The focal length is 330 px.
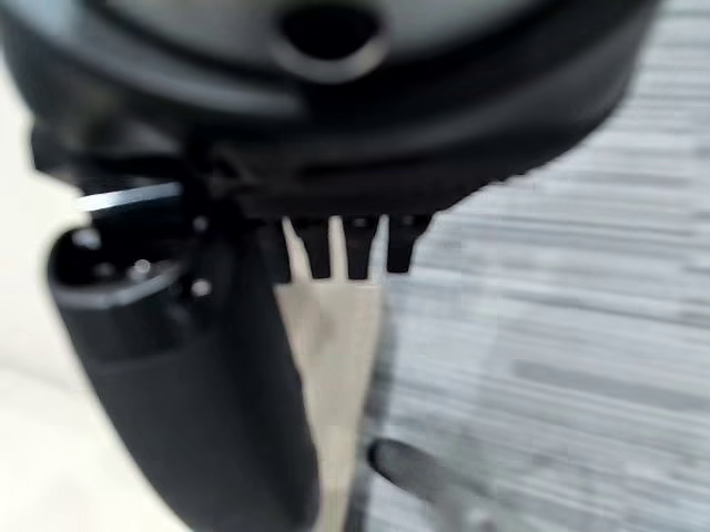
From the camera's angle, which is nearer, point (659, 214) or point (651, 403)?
point (651, 403)

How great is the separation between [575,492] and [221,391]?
675mm

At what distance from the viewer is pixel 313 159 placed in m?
0.056

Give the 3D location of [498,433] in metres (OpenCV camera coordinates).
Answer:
(0.253, 0.274, 0.586)

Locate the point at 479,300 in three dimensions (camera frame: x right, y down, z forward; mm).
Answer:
(244, 45, 650)

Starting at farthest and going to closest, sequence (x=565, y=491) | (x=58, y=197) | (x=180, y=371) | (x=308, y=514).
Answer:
1. (x=565, y=491)
2. (x=58, y=197)
3. (x=308, y=514)
4. (x=180, y=371)

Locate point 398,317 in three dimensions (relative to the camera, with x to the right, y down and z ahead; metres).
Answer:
(0.088, 0.079, 0.661)

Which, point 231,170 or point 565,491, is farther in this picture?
point 565,491

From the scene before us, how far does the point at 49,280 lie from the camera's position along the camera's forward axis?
0.061 metres

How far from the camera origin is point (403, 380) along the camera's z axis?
63.6 centimetres

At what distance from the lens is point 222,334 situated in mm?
69

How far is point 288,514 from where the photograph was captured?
94 millimetres

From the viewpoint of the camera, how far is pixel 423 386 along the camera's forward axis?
24.95 inches

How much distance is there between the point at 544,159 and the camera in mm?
61

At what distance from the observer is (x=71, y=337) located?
0.064 metres

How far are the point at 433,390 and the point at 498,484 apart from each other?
0.583 ft

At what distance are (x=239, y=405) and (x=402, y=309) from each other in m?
0.600

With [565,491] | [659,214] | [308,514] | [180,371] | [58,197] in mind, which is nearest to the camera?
[180,371]

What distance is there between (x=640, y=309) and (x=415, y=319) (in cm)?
39.0

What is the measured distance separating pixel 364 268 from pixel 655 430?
2.179 ft

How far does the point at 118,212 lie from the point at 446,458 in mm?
666

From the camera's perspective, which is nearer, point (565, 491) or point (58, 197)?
point (58, 197)

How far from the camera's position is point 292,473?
3.61 inches
